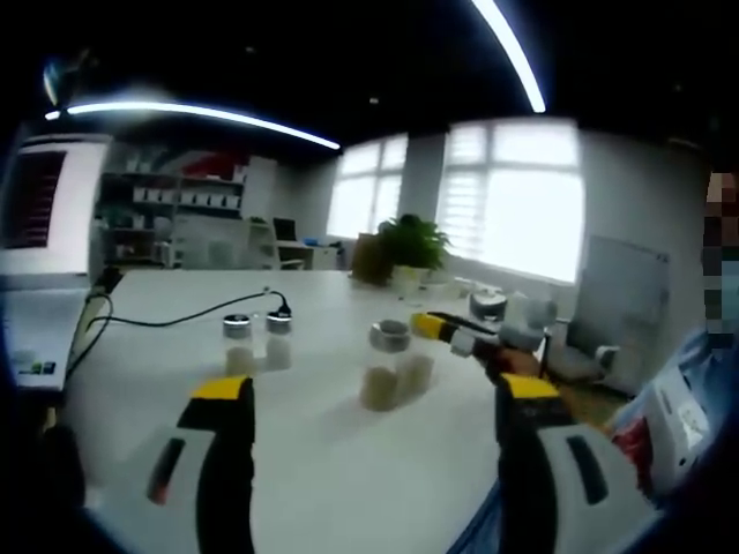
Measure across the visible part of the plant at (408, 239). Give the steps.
Real size ≈ 31.9 cm
Edges: (380, 237), (447, 244)
Apparent size = √((447 - 380)² + (244 - 237)²) = 67 px
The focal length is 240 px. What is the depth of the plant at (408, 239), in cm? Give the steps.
Distance from the camera = focal length · real size / apparent size = 240 · 31.9 / 67 = 114.3 cm
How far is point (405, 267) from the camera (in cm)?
105.2
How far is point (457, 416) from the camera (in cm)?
30.0
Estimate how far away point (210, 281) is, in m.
0.78
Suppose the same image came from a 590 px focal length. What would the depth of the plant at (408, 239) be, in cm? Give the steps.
Distance from the camera = focal length · real size / apparent size = 590 · 31.9 / 67 = 280.9 cm
